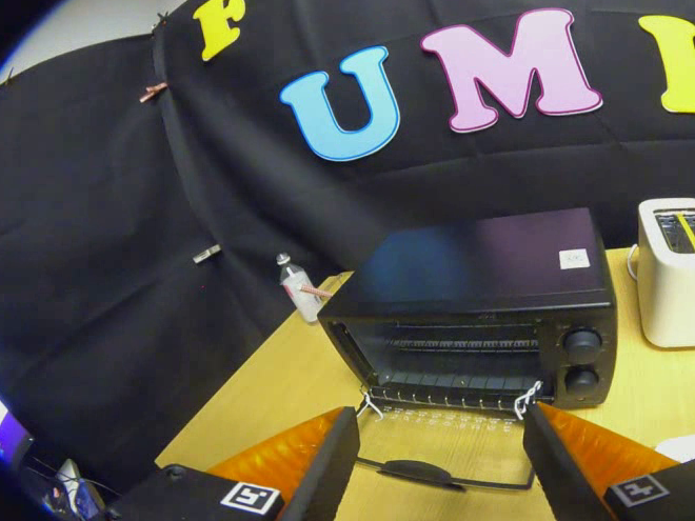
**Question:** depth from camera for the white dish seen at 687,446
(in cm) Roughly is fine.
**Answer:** 17cm or so.

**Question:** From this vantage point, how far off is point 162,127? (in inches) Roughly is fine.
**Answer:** Its depth is about 41in.

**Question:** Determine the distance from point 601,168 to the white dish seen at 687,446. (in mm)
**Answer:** About 671mm, straight-line.

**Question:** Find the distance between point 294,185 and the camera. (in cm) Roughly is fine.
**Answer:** About 97cm from the camera.

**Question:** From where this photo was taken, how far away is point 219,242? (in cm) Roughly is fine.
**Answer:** It's about 115cm away.

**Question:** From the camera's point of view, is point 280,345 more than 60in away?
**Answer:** nope

